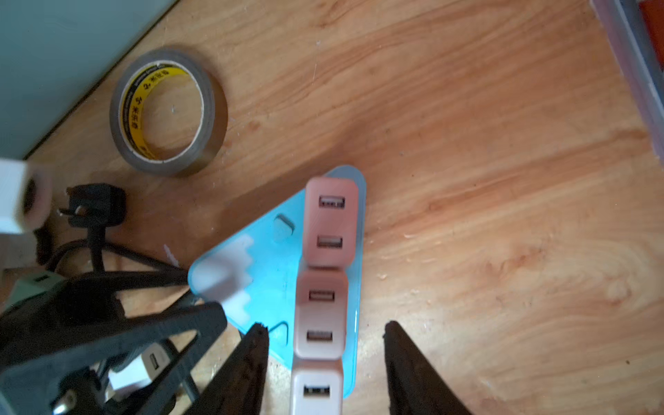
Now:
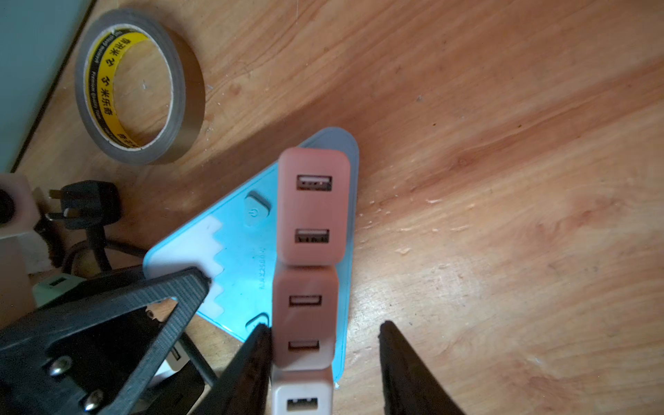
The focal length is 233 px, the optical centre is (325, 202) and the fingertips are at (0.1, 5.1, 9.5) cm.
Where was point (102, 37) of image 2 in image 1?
[146, 67]
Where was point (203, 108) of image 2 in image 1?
[224, 135]
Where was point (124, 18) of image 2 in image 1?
[171, 57]
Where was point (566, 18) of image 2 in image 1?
[506, 114]
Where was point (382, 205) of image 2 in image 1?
[367, 235]
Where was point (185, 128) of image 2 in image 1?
[206, 150]
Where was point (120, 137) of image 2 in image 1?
[142, 148]
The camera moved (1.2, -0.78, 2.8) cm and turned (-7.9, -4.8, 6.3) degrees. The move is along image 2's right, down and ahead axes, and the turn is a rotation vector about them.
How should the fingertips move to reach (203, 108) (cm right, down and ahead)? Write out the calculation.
Same point in image 1: (224, 135)
Lens distortion: small
With the camera's turn undone = (224, 135) rotated by (7.9, 4.8, -6.3) degrees = (234, 112)
Shift in x = 234 − 203 = 31 px
Pixels from centre = 234 − 325 = -91 px
Depth = (focal length × move right − pixels from centre × move ahead) ÷ shift = (233 × 1.2 − (-91) × 2.8) ÷ 31 = (279.6 − (-254.8)) ÷ 31 = 534.4 ÷ 31 = 17.2 cm
Right of the camera ≈ -8.9 cm
Down from the camera ≈ -6.6 cm
Offset = (right, down, depth) − fingertips = (-8.9, -6.6, 17.2) − (0.1, 5.1, 9.5) = (-9.0, -11.7, 7.7) cm
If I closed now, would that point be between the fingertips? no
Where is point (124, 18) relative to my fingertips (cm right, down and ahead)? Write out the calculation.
Same point in image 1: (171, 57)
Lens distortion: small
With the camera's turn undone = (171, 57) rotated by (7.9, 4.8, -6.3) degrees = (168, 36)
Shift in x = 168 − 124 = 44 px
Pixels from centre = 168 − 325 = -157 px
Depth = (focal length × move right − pixels from centre × move ahead) ÷ shift = (233 × 1.2 − (-157) × 2.8) ÷ 44 = (279.6 − (-439.6)) ÷ 44 = 719.2 ÷ 44 = 16.3 cm
Right of the camera ≈ -14.1 cm
Down from the camera ≈ -12.0 cm
Offset = (right, down, depth) − fingertips = (-14.1, -12.0, 16.3) − (0.1, 5.1, 9.5) = (-14.2, -17.1, 6.8) cm
If I closed now, would that point be between the fingertips? no
